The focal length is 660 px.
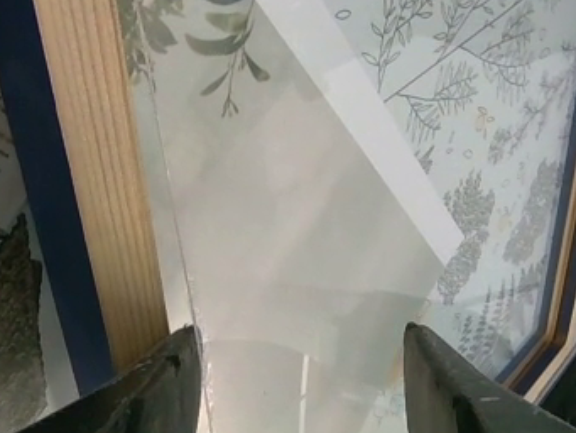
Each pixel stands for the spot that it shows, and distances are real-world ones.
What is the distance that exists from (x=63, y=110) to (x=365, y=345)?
170 millimetres

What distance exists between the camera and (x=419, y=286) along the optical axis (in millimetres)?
277

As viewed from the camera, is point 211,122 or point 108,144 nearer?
point 108,144

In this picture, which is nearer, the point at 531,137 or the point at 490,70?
the point at 490,70

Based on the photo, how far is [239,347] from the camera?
0.19 meters

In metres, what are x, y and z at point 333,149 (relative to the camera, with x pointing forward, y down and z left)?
(0.205, -0.020, -0.014)

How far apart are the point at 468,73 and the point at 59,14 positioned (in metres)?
0.19

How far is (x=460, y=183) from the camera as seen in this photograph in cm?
27.9

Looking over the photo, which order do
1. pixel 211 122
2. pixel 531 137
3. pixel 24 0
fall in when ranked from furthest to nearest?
pixel 531 137
pixel 211 122
pixel 24 0

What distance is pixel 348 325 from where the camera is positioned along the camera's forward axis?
240mm

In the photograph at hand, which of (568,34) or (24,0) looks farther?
(568,34)

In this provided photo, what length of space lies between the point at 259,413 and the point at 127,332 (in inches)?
3.50

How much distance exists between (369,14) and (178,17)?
0.07 meters

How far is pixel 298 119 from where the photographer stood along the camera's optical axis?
188 millimetres

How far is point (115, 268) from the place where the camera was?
0.13 meters

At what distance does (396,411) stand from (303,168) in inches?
5.84

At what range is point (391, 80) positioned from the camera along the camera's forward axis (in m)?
0.22

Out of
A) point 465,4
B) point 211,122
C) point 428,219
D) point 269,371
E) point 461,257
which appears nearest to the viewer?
point 211,122

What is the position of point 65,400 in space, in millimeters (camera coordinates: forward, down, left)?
(151, 42, 51)

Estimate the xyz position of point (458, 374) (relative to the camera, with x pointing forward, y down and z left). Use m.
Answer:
(0.110, 0.027, -0.029)

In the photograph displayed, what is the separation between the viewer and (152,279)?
13.5 centimetres

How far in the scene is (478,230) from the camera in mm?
310

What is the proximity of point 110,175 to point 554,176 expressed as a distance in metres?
0.31
